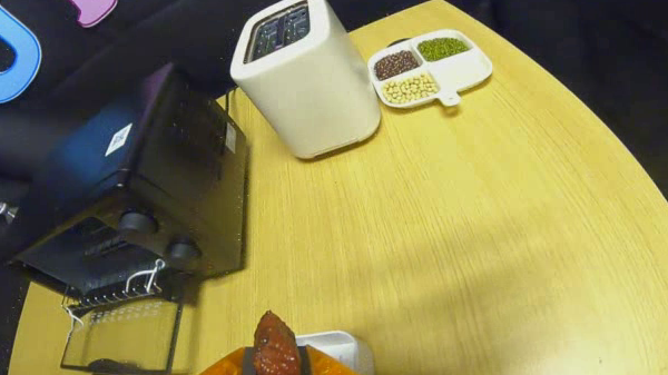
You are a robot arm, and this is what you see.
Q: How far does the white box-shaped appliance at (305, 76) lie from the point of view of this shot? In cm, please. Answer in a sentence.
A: The distance between the lens and the white box-shaped appliance at (305, 76) is 35.7 cm.
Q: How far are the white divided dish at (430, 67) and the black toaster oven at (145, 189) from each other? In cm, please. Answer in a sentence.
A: The distance of the white divided dish at (430, 67) from the black toaster oven at (145, 189) is about 38.3 cm.
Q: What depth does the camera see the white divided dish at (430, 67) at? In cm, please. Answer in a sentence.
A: The white divided dish at (430, 67) has a depth from the camera of 45.0 cm.
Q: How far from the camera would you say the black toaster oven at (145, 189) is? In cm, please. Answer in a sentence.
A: In camera coordinates, the black toaster oven at (145, 189) has a depth of 28.2 cm.
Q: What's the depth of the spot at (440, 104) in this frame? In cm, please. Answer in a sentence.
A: Along the camera's viewing axis, the spot at (440, 104) is 42.4 cm out.
